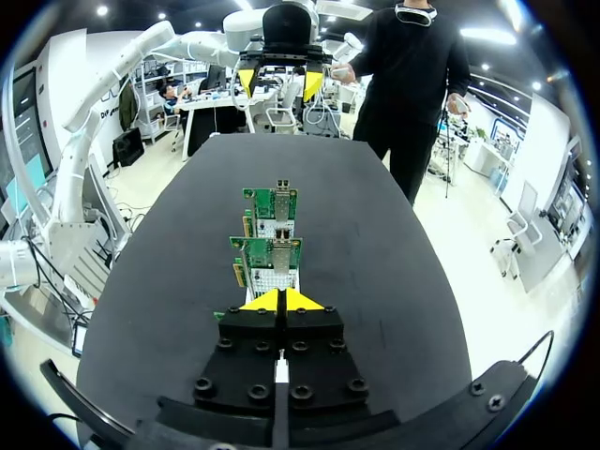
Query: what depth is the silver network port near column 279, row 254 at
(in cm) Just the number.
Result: 18.0
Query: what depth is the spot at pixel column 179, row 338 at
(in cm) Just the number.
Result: 21.7
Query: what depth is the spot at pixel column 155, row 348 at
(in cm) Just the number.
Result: 19.6
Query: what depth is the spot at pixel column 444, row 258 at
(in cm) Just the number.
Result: 126.5
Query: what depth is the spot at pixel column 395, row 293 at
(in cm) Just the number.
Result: 27.8
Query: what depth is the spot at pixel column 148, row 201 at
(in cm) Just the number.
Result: 168.6
